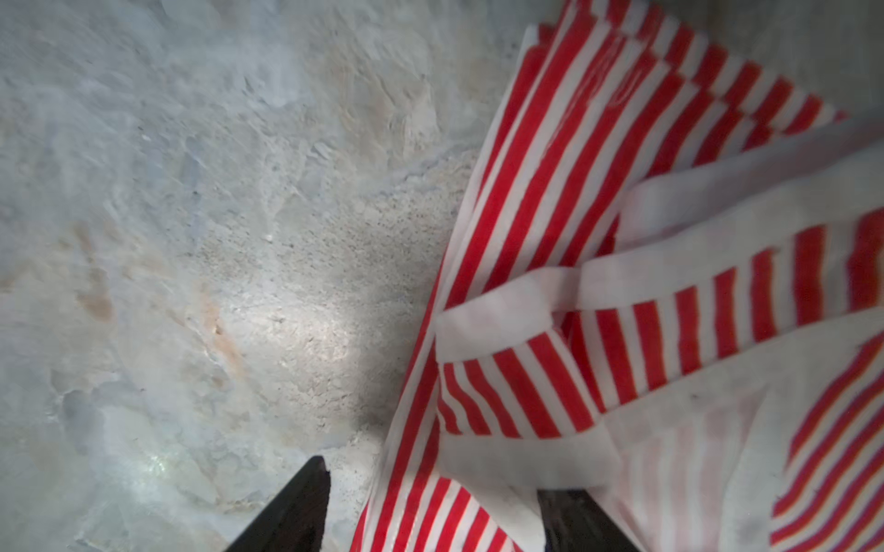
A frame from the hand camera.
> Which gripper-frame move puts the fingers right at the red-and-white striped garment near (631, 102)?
right by 0.056 m; up by 0.094 m; forward by 0.034 m
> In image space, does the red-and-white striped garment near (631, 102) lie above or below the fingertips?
above
